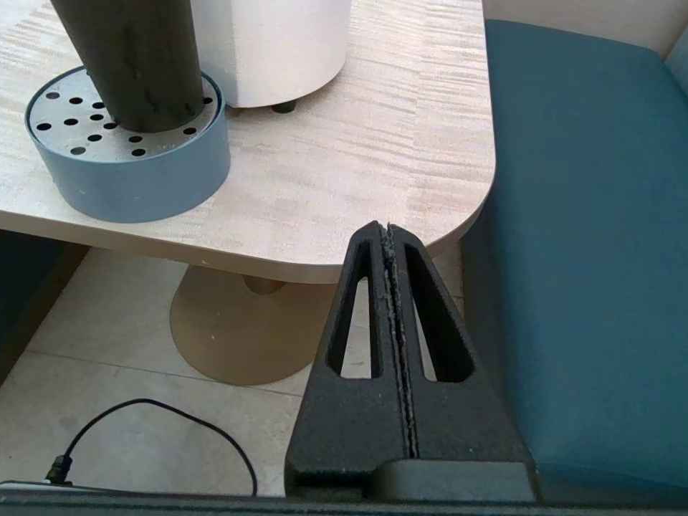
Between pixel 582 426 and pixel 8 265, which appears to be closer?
pixel 582 426

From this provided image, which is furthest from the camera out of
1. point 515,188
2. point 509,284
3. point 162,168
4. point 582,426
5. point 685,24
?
point 685,24

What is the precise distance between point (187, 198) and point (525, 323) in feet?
1.686

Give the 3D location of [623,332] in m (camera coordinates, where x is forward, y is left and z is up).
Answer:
(0.632, -0.385, -0.102)

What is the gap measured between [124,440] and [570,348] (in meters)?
0.819

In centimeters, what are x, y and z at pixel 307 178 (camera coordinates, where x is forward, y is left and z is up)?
(34.0, 2.6, 5.9)

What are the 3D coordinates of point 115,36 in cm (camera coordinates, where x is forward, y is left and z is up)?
(23.3, 11.6, 11.3)

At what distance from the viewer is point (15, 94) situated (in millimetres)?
374

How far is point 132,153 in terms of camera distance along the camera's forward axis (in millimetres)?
271

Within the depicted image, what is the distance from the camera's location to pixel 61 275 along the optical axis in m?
1.031

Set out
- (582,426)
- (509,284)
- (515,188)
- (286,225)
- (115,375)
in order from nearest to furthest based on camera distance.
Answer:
(286,225)
(582,426)
(509,284)
(515,188)
(115,375)

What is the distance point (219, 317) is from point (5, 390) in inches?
17.73

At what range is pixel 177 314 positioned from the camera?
106.9 cm

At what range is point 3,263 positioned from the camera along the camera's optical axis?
2.748ft

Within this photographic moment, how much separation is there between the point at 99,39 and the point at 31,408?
0.944 metres

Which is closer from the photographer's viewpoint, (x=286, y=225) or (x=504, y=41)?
(x=286, y=225)

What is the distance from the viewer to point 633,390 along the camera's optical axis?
22.86 inches

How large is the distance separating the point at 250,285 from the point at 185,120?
34.23 inches

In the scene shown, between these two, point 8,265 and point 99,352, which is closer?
point 8,265

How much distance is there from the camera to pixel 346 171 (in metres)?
0.347

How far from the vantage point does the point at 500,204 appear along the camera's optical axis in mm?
796

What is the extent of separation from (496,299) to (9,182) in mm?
626

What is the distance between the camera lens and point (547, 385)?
581mm
